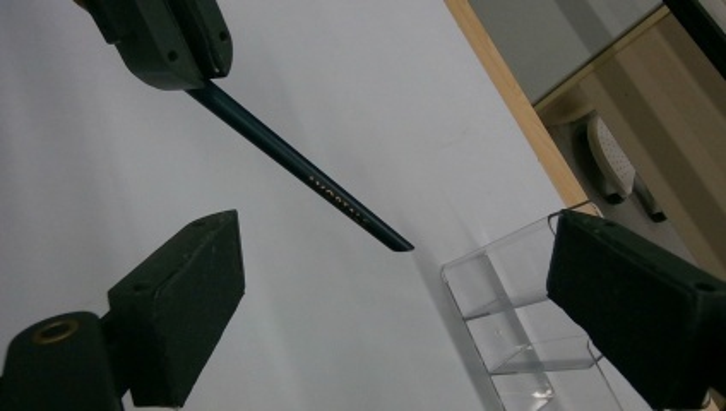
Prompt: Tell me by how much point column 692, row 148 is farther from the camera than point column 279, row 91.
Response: Roughly 32 inches

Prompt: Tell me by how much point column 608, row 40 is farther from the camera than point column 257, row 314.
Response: Roughly 38 inches

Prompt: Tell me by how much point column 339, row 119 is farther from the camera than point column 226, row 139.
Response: Roughly 2 inches

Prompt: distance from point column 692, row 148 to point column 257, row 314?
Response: Roughly 54 inches

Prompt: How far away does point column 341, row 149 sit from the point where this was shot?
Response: Roughly 12 inches

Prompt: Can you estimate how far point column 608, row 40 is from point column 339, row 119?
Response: Roughly 50 inches

